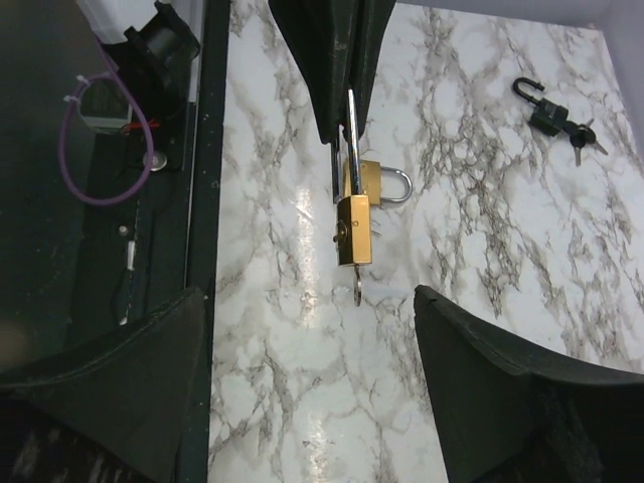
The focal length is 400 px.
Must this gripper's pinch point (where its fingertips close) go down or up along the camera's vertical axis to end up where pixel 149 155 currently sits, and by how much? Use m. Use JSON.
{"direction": "up", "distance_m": 0.127}

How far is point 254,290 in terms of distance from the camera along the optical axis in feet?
1.624

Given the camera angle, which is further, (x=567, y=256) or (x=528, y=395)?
(x=567, y=256)

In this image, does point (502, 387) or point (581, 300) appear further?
point (581, 300)

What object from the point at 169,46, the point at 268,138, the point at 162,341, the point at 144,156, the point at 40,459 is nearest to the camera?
the point at 40,459

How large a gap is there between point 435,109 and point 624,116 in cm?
36.9

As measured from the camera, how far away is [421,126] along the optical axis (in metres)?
0.615

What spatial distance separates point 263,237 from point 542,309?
1.330 ft

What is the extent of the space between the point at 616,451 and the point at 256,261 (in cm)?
47.3

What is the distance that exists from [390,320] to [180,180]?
13.04 inches

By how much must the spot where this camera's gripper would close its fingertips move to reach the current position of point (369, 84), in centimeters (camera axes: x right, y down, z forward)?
(2.5, -8.5, 1.2)

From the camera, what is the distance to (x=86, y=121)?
0.520m

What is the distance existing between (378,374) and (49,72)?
0.594 meters

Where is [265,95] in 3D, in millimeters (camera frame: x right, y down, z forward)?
(-88, -220, 583)

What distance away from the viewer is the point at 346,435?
1.518 feet

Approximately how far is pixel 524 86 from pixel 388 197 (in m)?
0.348

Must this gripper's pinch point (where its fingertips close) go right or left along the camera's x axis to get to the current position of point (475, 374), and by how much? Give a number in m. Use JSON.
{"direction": "right", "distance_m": 0.040}

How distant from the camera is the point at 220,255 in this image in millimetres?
501

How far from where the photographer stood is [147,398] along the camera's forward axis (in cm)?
10.1

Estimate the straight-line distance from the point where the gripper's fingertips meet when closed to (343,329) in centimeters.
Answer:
36.3

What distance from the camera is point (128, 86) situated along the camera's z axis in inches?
18.02

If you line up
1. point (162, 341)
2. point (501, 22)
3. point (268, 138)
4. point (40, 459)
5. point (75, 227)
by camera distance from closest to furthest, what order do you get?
1. point (40, 459)
2. point (162, 341)
3. point (75, 227)
4. point (268, 138)
5. point (501, 22)

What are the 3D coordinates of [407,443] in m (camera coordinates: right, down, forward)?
(0.099, 0.240, 0.472)

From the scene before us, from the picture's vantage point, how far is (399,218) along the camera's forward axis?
1.840 ft

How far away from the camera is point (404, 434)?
18.68 inches

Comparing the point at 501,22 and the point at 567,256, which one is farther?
the point at 501,22

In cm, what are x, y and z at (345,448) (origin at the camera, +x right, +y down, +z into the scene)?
(2.4, 23.9, 45.8)
